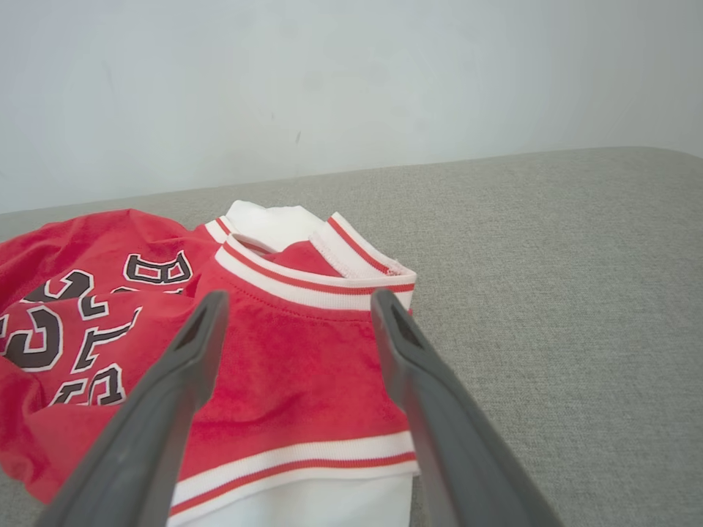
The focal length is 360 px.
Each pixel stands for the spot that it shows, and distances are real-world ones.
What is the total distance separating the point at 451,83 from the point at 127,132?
47.8 centimetres

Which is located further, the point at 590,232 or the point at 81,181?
the point at 81,181

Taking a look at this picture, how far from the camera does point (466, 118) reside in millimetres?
504

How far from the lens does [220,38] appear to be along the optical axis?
1.461 feet

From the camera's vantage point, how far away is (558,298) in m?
0.219

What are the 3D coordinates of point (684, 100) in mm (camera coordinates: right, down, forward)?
(426, -209, 484)

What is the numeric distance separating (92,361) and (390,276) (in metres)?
0.170

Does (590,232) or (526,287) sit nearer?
(526,287)

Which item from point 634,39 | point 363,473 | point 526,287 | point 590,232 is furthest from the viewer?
point 634,39

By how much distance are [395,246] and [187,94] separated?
41.4 cm

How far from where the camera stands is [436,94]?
48.8 cm

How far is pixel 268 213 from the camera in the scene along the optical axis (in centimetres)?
25.0

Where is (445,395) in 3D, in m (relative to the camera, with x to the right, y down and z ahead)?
(0.019, 0.027, 0.075)

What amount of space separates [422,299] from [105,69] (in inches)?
21.62

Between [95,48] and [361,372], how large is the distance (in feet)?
1.883

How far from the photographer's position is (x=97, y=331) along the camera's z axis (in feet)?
0.629

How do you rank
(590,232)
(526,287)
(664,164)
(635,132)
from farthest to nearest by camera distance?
(635,132), (664,164), (590,232), (526,287)

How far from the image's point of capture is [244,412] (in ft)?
0.521

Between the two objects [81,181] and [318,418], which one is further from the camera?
[81,181]

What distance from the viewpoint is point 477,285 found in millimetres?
229

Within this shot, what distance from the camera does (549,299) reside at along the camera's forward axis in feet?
0.715

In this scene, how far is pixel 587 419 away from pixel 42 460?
0.252 metres

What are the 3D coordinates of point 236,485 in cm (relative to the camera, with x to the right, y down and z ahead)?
(-4.7, 9.2, 14.2)
